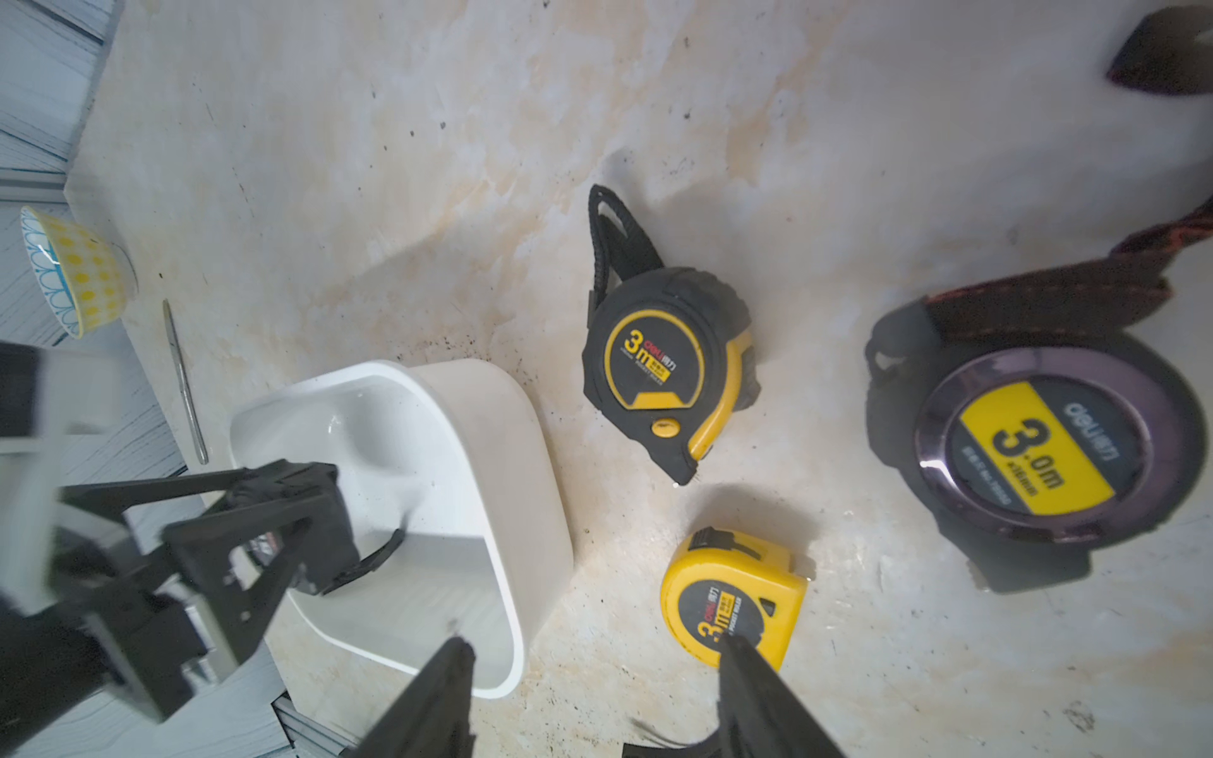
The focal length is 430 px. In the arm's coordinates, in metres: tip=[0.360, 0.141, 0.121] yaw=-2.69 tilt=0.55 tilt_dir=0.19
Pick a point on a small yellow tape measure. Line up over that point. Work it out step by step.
Small yellow tape measure: at (730, 588)
Spot straight below the gripper: (730, 453)
Gap right in the picture ≈ 0.011 m
Gap up in the picture ≈ -0.044 m
Picture right, in the arm's axes = (cos(yaw), sin(yaw)) = (cos(-2.69), sin(-2.69)) = (-0.900, -0.436)
Picture up, in the arm's axes = (-sin(yaw), cos(yaw)) = (0.436, -0.900)
Move = gap right · picture right + gap up · picture up = 0.011 · (-0.900, -0.436) + (-0.044) · (0.436, -0.900) = (-0.029, 0.035) m
Target = tip + move = (0.360, 0.141) + (-0.029, 0.035) = (0.331, 0.176) m
Length of the move = √((-0.029)² + 0.035²) = 0.045 m
Lined up before moving (within 0.02 m)? 0.045 ≥ 0.02, so no
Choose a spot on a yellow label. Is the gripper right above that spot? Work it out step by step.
Yellow label: at (1008, 419)
Spot straight below the gripper: (730, 453)
Gap right in the picture ≈ 0.074 m
Gap up in the picture ≈ 0.041 m
Picture right, in the arm's axes = (cos(yaw), sin(yaw)) = (cos(-2.69), sin(-2.69)) = (-0.900, -0.436)
Picture up, in the arm's axes = (-sin(yaw), cos(yaw)) = (0.436, -0.900)
Move = gap right · picture right + gap up · picture up = 0.074 · (-0.900, -0.436) + 0.041 · (0.436, -0.900) = (-0.049, -0.069) m
Target = tip + move = (0.360, 0.141) + (-0.049, -0.069) = (0.311, 0.072) m
Length of the move = √((-0.049)² + (-0.069)²) = 0.085 m
Lined up (within 0.02 m)? 0.085 ≥ 0.02, so no
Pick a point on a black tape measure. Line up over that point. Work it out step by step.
Black tape measure: at (667, 356)
Spot straight below the gripper: (730, 453)
Gap right in the picture ≈ -0.018 m
Gap up in the picture ≈ 0.044 m
Picture right, in the arm's axes = (cos(yaw), sin(yaw)) = (cos(-2.69), sin(-2.69)) = (-0.900, -0.436)
Picture up, in the arm's axes = (-sin(yaw), cos(yaw)) = (0.436, -0.900)
Move = gap right · picture right + gap up · picture up = -0.018 · (-0.900, -0.436) + 0.044 · (0.436, -0.900) = (0.035, -0.032) m
Target = tip + move = (0.360, 0.141) + (0.035, -0.032) = (0.395, 0.109) m
Length of the move = √(0.035² + (-0.032)²) = 0.047 m
Lined up before moving (within 0.02 m)? 0.047 ≥ 0.02, so no
